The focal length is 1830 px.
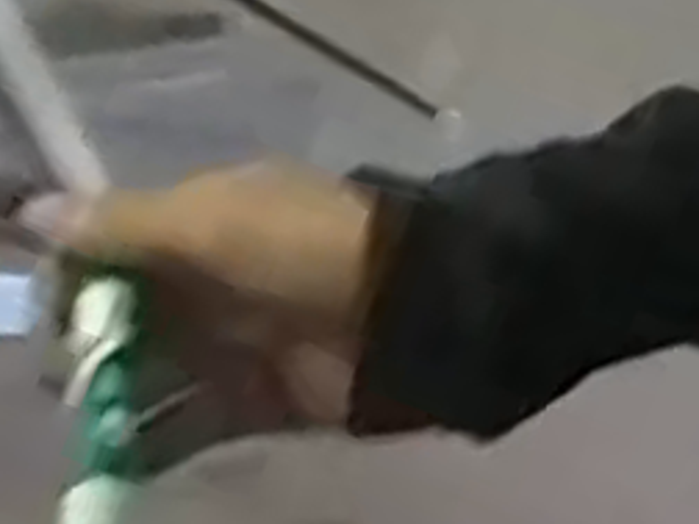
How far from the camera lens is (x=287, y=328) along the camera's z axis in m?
0.51

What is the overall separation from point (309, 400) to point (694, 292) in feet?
0.37

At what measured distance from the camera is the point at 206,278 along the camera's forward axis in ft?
1.65

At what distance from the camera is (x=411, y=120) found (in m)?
1.60

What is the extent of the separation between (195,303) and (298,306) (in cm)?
2.9

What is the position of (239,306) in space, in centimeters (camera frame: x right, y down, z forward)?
(-3.0, 1.2, 50.9)

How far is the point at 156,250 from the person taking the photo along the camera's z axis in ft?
1.64

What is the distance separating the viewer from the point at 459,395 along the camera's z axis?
20.34 inches

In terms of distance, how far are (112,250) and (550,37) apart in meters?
1.16

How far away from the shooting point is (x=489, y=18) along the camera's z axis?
5.317ft

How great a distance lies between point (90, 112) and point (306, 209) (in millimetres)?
1086

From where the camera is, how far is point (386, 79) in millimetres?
1608

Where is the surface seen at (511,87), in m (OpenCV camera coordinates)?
(0.143, -0.154, 1.606)

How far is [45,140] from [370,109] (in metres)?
0.35

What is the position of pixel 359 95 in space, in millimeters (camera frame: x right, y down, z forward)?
(9, -146, 1597)

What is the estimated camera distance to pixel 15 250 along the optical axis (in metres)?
1.59

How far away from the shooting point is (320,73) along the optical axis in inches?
63.14
